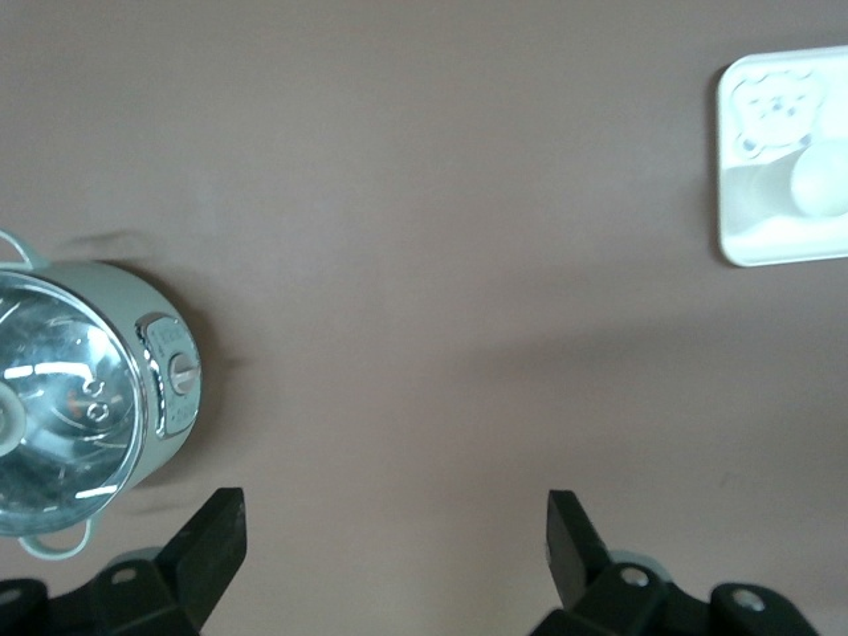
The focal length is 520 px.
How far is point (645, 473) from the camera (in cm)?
60.9
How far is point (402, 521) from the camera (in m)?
0.611
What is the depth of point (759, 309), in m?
0.585
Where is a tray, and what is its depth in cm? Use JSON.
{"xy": [762, 239], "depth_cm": 57.0}
